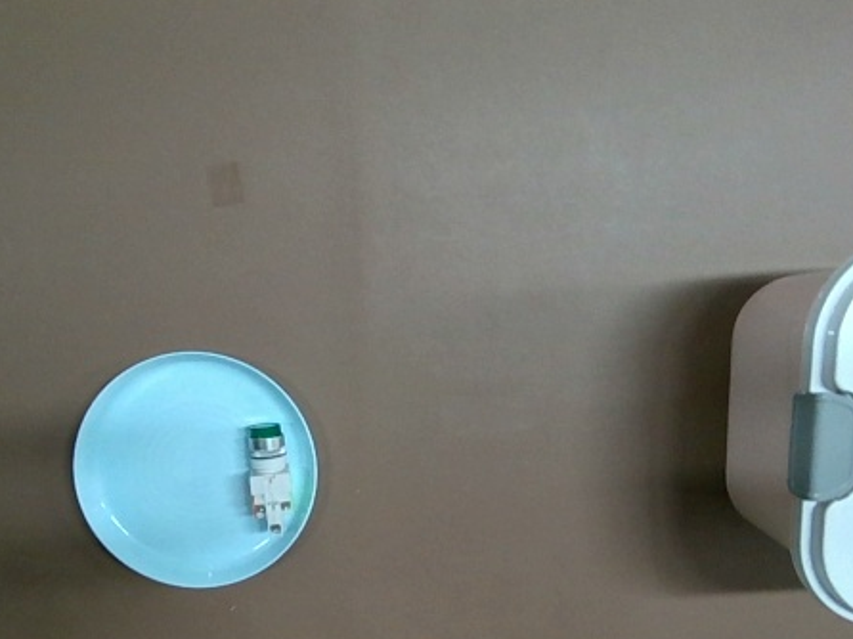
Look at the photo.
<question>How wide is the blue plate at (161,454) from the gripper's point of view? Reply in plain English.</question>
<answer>The blue plate at (161,454) measures 0.185 meters across.</answer>
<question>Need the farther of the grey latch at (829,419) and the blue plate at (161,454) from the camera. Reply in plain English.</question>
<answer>Of the grey latch at (829,419) and the blue plate at (161,454), the one farther from the camera is the blue plate.</answer>
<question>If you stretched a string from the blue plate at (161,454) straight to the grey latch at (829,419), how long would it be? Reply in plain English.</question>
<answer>A straight line from the blue plate at (161,454) to the grey latch at (829,419) would be 0.445 meters long.</answer>
